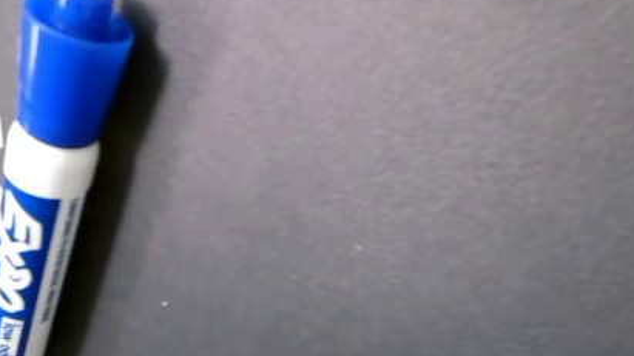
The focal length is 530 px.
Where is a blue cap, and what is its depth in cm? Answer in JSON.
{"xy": [76, 45], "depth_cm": 8.7}
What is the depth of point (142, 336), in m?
0.130
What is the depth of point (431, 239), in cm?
7.9
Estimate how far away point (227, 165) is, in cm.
9.7
